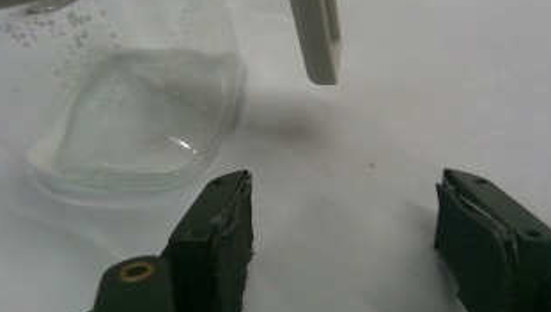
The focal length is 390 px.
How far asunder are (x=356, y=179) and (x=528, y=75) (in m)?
0.077

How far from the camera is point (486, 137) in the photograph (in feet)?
0.398

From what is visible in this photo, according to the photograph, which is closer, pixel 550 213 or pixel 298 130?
pixel 550 213

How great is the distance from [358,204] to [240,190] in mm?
45

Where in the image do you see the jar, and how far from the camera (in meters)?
(114,96), 0.164 meters

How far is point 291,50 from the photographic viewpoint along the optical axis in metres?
0.162

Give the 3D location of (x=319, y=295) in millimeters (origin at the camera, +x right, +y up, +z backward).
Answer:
(12, -38, -103)

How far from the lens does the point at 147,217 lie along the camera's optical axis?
0.420ft

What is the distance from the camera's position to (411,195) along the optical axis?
0.375 feet

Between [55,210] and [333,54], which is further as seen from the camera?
[55,210]

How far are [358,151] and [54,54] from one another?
14.4cm

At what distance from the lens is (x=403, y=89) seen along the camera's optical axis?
139 millimetres

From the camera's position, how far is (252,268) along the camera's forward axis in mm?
110

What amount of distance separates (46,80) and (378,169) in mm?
146

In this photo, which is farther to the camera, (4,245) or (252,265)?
(4,245)

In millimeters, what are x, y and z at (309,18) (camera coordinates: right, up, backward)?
(9, 34, -97)

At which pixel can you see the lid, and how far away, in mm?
(314, 18), 96 mm

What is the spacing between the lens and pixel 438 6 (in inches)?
6.38

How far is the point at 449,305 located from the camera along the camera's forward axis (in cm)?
9.5
